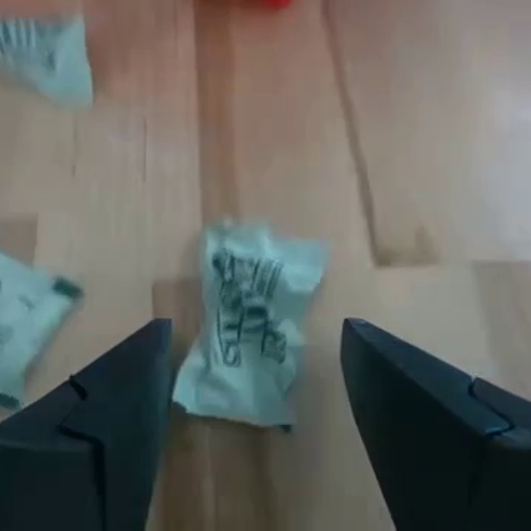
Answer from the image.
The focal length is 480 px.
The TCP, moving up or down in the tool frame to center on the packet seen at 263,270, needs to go 1.3cm up.
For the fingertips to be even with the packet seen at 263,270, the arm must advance 1.2cm.
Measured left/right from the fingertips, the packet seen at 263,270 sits 0.1cm left.
